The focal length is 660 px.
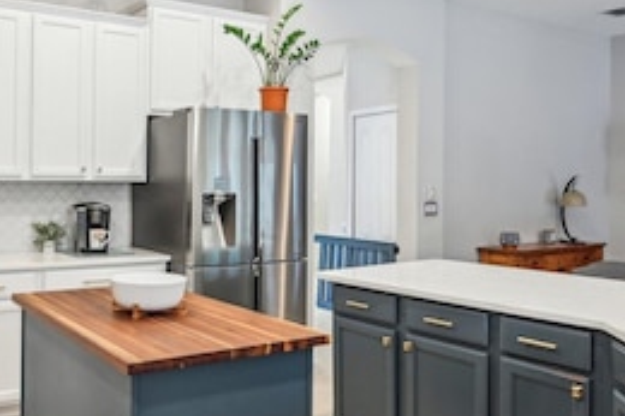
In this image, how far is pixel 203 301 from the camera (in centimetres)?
241

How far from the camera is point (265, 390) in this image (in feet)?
6.32

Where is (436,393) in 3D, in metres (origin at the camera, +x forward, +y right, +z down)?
(3.00, 0.49, 0.78)

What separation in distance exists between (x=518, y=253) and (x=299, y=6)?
312cm

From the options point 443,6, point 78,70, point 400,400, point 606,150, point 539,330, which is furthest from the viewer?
point 606,150

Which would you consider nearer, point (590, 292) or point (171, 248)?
point (590, 292)

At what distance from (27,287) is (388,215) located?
4.36 meters

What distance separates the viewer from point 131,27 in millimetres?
4054

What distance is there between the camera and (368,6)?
5.36 meters

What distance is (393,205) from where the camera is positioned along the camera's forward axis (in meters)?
7.06

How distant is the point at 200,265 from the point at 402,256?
8.23 ft

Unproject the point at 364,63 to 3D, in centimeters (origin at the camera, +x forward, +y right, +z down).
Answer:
(727, 48, -154)

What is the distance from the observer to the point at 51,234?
3.98 m

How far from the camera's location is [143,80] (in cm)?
412

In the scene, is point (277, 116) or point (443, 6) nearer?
point (277, 116)

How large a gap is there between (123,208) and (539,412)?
284 centimetres

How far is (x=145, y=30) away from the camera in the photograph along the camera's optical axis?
4120 millimetres

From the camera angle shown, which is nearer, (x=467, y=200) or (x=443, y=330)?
(x=443, y=330)

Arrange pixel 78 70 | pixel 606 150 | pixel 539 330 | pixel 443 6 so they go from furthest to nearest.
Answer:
pixel 606 150 > pixel 443 6 > pixel 78 70 > pixel 539 330

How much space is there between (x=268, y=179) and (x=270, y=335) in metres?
2.41

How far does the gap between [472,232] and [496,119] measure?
1114 mm

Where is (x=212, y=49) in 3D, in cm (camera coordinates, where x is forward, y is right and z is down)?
(444, -70, -108)

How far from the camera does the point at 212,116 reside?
156 inches
